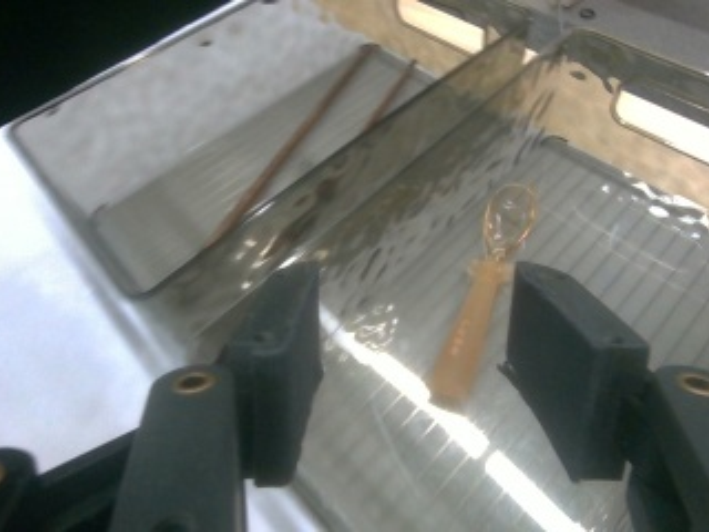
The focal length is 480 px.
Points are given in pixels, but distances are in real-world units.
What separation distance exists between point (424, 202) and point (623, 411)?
0.184 metres

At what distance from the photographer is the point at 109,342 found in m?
0.271

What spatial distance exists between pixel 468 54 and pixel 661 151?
138mm

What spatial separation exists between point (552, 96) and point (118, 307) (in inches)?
11.29

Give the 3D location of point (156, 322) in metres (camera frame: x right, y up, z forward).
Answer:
(-0.085, -0.024, 0.209)

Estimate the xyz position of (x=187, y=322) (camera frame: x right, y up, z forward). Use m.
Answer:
(-0.075, -0.026, 0.221)

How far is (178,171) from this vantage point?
0.335 m

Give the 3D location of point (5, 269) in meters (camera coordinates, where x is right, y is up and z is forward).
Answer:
(-0.220, -0.002, 0.309)

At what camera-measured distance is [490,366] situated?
9.20 inches

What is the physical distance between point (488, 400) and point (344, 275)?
9.0 cm

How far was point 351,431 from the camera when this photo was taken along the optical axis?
0.740 feet

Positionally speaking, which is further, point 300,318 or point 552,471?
point 552,471

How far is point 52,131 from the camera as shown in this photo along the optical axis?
27.4 centimetres

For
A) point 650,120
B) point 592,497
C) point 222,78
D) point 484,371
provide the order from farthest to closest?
point 222,78, point 650,120, point 484,371, point 592,497

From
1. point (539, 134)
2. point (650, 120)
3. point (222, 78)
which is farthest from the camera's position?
point (222, 78)

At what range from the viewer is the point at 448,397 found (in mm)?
228

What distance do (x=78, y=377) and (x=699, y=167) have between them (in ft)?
1.166

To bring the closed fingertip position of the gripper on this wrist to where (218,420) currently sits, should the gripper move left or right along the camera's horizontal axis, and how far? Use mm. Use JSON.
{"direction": "left", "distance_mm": 30}

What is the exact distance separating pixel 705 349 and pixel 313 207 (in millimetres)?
200

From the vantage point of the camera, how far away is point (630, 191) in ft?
0.922

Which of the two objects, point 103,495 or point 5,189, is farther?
point 5,189

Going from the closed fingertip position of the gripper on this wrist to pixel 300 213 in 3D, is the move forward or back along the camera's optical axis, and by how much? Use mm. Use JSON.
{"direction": "forward", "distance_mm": 112}

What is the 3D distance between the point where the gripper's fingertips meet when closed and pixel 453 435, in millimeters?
132

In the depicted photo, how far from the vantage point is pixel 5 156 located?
14.56 inches

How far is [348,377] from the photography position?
0.787ft

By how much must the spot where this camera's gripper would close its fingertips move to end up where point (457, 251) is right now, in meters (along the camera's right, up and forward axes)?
(0.046, 0.015, 0.161)

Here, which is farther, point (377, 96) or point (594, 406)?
point (377, 96)
